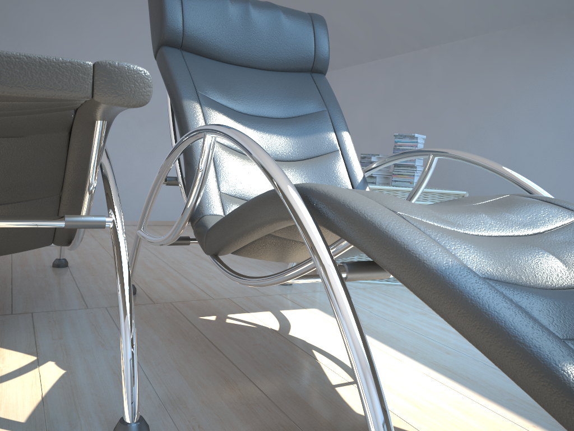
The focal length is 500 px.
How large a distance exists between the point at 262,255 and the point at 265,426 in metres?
0.47

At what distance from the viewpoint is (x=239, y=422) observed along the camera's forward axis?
1.12 m

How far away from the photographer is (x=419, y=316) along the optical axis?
81.0 inches

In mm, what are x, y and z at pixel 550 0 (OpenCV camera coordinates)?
(1419, -1159, 2680)

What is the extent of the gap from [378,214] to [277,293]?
1.55 meters

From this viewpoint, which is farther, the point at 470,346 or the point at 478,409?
the point at 470,346

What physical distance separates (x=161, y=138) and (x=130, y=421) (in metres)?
3.46

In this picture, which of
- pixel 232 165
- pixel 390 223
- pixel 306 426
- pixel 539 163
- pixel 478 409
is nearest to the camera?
pixel 390 223

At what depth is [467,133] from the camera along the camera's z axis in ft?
10.8

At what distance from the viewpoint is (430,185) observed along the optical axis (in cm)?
358

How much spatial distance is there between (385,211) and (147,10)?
3.86 meters

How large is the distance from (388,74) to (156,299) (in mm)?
2801

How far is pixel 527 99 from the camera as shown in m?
2.91

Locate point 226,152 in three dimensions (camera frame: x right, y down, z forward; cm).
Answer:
(-20, -20, 162)

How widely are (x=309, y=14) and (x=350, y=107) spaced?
2362 mm

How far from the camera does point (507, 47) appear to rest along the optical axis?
3.04m

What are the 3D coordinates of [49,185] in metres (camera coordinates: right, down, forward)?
(-0.61, -0.08, 1.28)

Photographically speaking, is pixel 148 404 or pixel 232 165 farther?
pixel 232 165

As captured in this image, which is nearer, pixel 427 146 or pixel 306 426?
pixel 306 426

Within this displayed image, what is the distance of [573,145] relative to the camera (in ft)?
8.77

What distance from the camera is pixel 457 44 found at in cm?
338

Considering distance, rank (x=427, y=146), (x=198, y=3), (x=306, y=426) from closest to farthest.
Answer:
1. (x=306, y=426)
2. (x=198, y=3)
3. (x=427, y=146)

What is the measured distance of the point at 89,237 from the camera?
346 cm
